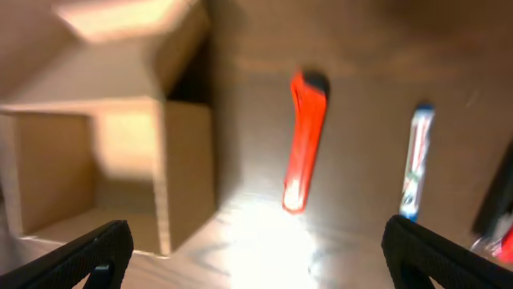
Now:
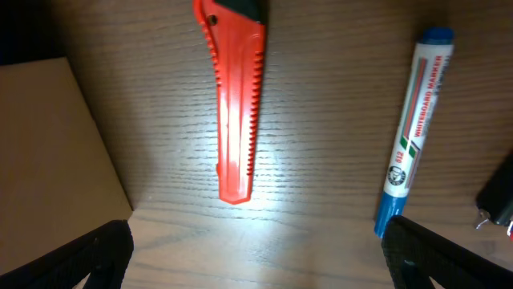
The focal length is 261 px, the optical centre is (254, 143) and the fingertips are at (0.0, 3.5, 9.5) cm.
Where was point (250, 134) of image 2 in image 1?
[310, 164]
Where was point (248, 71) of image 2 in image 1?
[315, 124]
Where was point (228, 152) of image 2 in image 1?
[294, 173]
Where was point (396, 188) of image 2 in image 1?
[407, 208]
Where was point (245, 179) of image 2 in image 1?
[303, 194]
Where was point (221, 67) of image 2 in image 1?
[300, 121]
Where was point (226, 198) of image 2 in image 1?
[287, 209]
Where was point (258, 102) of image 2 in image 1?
[318, 143]
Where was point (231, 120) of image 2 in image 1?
[299, 153]
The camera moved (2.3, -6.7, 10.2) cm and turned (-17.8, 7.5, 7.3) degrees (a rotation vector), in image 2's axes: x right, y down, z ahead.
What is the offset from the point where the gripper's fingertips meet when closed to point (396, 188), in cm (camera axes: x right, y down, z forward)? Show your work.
In image 1: (407, 208)
Lens distortion: small
Without the rotation = (407, 208) rotated by (17.8, -7.5, -7.3) degrees = (363, 108)
Shift in y = 108 − 188 = -80 px
Pixels from centre = 108 − 143 = -35 px
Depth = (focal length × move down − pixels from centre × move ahead) ÷ shift = (261 × (-6.7) − (-35) × 10.2) ÷ (-80) = (-1748.7 − (-357)) ÷ (-80) = -1391.7 ÷ (-80) = 17.4 cm
Right of the camera = (x − centre x) × depth ÷ focal length = (396 − 254) × 17.4 ÷ 261 = 9.5 cm
Down from the camera = (y − centre y) × depth ÷ focal length = (188 − 143) × 17.4 ÷ 261 = 3.0 cm
From the fingertips = (right, down, depth) − fingertips = (9.5, 3.0, 17.4) − (0.0, 3.5, 9.5) = (9.5, -0.5, 7.9) cm
Would the fingertips close on that exact spot? no
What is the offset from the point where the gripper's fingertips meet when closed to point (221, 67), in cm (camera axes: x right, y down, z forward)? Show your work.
In image 1: (300, 121)
Lens distortion: small
Without the rotation = (300, 121) rotated by (17.8, -7.5, -7.3) degrees = (259, 31)
Shift in x = 259 − 221 = 38 px
Pixels from centre = 259 − 254 = 5 px
Depth = (focal length × move right − pixels from centre × move ahead) ÷ shift = (261 × 2.3 − 5 × 10.2) ÷ 38 = (600.3 − 51) ÷ 38 = 549.3 ÷ 38 = 14.5 cm
Right of the camera = (x − centre x) × depth ÷ focal length = (221 − 254) × 14.5 ÷ 261 = -1.8 cm
Down from the camera = (y − centre y) × depth ÷ focal length = (67 − 143) × 14.5 ÷ 261 = -4.2 cm
From the fingertips = (right, down, depth) − fingertips = (-1.8, -4.2, 14.5) − (0.0, 3.5, 9.5) = (-1.8, -7.7, 5.0) cm
Would the fingertips close on that exact spot? no
